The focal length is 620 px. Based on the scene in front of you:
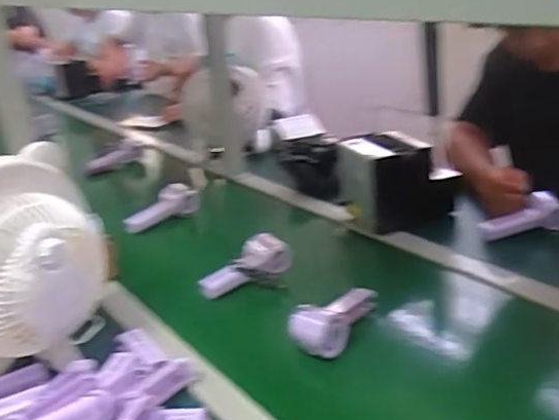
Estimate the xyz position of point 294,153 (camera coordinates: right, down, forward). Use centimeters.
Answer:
(3.6, -13.2, 144.2)

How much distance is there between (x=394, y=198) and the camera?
107.0 cm

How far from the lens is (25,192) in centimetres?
81.1

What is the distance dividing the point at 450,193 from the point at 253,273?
397 mm

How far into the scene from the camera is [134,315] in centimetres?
95.6

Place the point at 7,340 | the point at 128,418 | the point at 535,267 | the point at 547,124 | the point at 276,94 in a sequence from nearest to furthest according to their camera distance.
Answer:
the point at 128,418 → the point at 7,340 → the point at 535,267 → the point at 547,124 → the point at 276,94

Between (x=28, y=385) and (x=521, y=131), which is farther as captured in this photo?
(x=521, y=131)

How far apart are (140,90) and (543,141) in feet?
6.052

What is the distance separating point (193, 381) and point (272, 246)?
301mm

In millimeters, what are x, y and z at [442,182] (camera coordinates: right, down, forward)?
(294, -50, 1094)

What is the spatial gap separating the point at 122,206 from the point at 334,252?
71.0 centimetres

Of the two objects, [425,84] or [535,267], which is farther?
[425,84]

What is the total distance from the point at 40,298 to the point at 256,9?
46.1 cm

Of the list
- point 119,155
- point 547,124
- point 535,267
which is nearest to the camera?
point 535,267

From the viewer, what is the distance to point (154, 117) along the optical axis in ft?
6.552

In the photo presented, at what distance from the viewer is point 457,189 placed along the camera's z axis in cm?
110.3

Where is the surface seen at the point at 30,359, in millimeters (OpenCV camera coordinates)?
(-319, 192, 819)

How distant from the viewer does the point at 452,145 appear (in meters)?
1.330

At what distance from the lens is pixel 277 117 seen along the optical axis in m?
1.748

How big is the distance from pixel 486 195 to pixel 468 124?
346mm

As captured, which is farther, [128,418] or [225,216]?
[225,216]

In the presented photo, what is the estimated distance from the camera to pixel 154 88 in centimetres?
262.1

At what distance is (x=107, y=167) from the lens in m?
1.669
